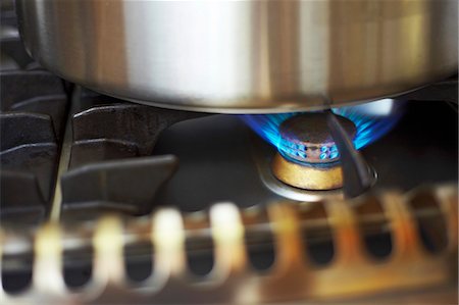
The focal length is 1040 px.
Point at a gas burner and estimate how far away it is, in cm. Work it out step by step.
Position in the image: (309, 152)
Edge pixels: (303, 188), (317, 112)
Apparent size = √((317 - 303)² + (188 - 112)²) = 77 px
True size ≈ 5.5 cm
Distance = focal length × true size / apparent size = 1040 × 5.5 / 77 = 74.3 cm
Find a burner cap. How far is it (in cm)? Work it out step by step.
Position in the image: (311, 138)
Edge pixels: (281, 141), (355, 133)
Apparent size = √((355 - 281)² + (141 - 133)²) = 74 px
True size ≈ 5.4 cm
Distance = focal length × true size / apparent size = 1040 × 5.4 / 74 = 75.9 cm
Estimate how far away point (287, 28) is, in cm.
66.2
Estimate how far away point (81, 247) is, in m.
0.586
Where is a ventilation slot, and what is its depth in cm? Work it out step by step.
Position in the image: (317, 235)
Edge pixels: (311, 205), (323, 266)
Apparent size = √((323 - 311)² + (266 - 205)²) = 62 px
True size ≈ 3.6 cm
Distance = focal length × true size / apparent size = 1040 × 3.6 / 62 = 60.4 cm
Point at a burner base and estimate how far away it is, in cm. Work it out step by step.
Position in the image: (307, 174)
Edge pixels: (271, 167), (342, 181)
Apparent size = √((342 - 271)² + (181 - 167)²) = 72 px
True size ≈ 5.1 cm
Distance = focal length × true size / apparent size = 1040 × 5.1 / 72 = 73.7 cm
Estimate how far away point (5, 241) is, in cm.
59.1
